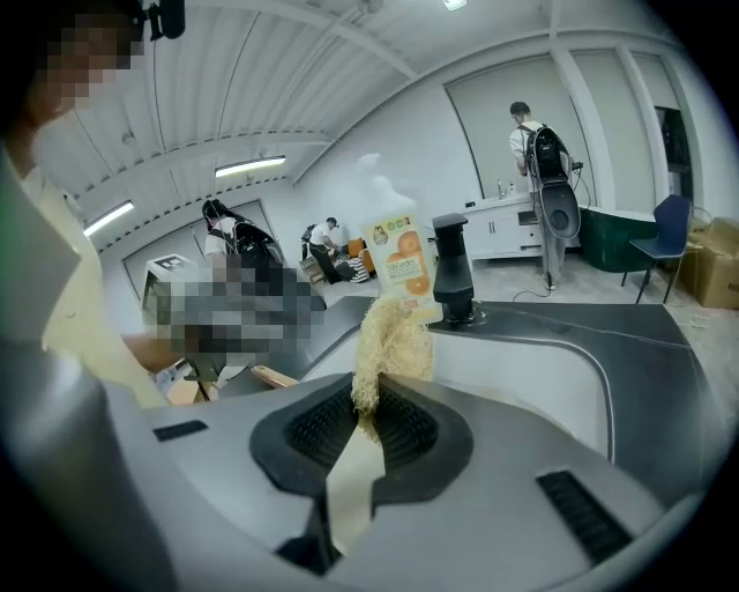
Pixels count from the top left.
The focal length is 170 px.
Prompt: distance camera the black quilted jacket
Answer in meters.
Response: not in the image

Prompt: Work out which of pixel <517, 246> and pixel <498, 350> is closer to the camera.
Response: pixel <498, 350>

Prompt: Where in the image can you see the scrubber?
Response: <387, 335>

